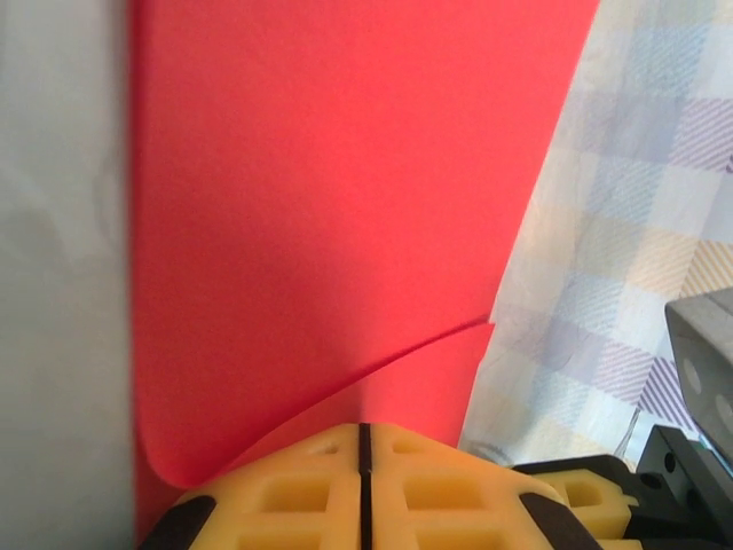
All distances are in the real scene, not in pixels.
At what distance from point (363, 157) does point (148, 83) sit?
0.03 meters

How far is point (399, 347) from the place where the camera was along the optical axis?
96mm

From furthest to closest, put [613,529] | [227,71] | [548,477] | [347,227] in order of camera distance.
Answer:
[548,477]
[613,529]
[347,227]
[227,71]

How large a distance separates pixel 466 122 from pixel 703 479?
0.14 metres

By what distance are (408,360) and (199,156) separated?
0.211 feet

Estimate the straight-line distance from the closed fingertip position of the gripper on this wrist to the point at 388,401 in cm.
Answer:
1.1

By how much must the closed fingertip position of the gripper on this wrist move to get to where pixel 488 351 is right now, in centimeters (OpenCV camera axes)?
(3.8, -1.3, 4.3)

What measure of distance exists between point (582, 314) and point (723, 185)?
0.46 meters

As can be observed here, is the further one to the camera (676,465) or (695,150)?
(695,150)

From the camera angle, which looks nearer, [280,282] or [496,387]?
[280,282]

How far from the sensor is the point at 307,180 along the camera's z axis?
64 mm

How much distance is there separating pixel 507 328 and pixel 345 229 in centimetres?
8.9

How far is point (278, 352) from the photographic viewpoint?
7.0 cm

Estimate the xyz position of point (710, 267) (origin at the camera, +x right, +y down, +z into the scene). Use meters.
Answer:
(0.436, -0.011, 0.553)

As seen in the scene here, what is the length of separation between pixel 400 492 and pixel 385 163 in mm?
50

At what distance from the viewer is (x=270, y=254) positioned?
6.3 centimetres

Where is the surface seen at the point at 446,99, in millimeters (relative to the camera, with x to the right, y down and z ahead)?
(15, -32, 80)

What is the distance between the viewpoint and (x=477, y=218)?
0.332 ft

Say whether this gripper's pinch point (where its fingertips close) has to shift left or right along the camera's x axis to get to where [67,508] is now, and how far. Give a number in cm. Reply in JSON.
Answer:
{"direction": "left", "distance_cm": 3.5}

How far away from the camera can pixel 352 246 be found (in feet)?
0.25

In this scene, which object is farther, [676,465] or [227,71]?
[676,465]

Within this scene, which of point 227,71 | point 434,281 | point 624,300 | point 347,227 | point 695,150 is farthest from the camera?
point 695,150

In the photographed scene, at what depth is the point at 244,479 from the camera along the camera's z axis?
6.7 centimetres

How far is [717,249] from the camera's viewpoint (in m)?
0.55

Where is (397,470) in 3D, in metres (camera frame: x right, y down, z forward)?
(0.006, 0.030, 0.069)

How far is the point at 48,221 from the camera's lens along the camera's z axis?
0.04m

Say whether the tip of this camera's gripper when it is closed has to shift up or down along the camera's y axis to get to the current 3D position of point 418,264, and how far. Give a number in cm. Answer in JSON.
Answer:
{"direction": "up", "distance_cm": 3.8}
